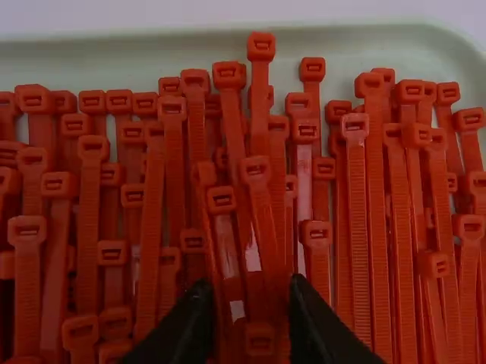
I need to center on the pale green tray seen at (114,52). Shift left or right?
Left.
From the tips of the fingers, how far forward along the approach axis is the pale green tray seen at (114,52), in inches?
1.9 inches.
